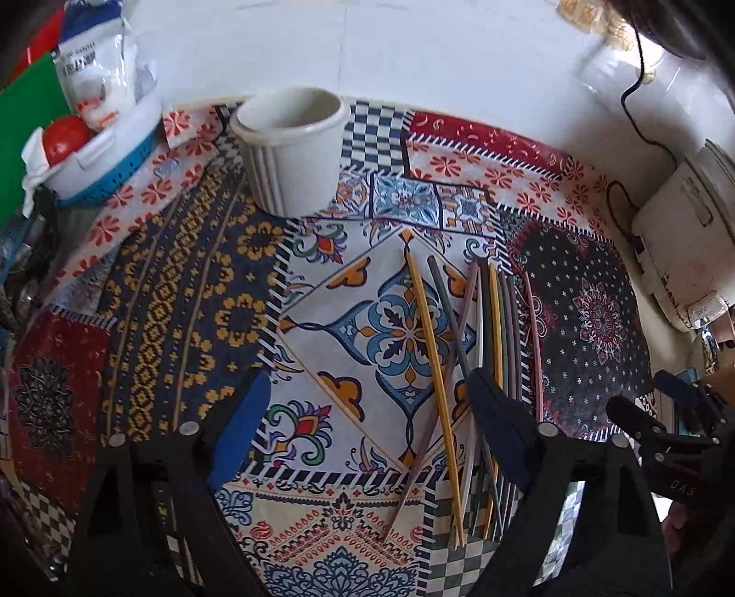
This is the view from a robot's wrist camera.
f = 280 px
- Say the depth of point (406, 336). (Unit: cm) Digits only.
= 20.6
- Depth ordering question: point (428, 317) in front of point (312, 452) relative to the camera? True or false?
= false
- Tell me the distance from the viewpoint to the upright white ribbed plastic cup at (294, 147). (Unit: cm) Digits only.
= 16.7
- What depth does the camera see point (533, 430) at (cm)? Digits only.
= 6.7
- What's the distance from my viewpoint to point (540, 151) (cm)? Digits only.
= 30.2
